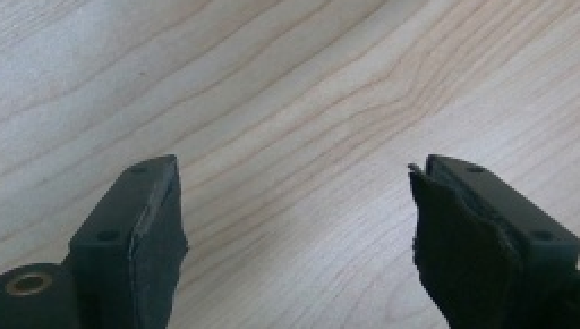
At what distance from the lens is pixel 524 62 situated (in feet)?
0.575

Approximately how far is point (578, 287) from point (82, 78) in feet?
0.434

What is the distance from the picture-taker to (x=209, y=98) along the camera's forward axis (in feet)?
0.494

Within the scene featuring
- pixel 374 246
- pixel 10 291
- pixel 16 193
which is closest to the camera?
pixel 10 291

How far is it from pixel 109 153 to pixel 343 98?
0.241ft

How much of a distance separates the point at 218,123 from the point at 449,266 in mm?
83

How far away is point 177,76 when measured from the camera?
0.490 ft

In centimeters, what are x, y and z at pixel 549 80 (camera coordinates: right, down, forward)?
(9.0, -2.9, 17.7)

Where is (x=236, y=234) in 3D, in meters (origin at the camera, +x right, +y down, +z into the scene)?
(-0.016, 0.021, 0.147)

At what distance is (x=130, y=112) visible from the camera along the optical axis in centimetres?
14.5

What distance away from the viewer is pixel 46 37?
0.143m

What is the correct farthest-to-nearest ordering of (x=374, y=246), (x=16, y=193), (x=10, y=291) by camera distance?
(x=374, y=246)
(x=16, y=193)
(x=10, y=291)

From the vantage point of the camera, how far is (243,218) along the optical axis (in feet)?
0.486

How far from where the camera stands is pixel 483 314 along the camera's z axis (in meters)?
0.081

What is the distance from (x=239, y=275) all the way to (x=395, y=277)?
5.0 centimetres

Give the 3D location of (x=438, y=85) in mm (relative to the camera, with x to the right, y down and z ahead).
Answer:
(49, -26, 167)

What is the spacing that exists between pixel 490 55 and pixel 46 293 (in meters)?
0.157

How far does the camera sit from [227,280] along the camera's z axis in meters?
0.145

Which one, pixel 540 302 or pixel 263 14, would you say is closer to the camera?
pixel 540 302

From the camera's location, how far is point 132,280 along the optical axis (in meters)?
0.074

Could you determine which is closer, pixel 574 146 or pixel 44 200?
pixel 44 200

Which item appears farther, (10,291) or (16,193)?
(16,193)

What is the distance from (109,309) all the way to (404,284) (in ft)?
0.347
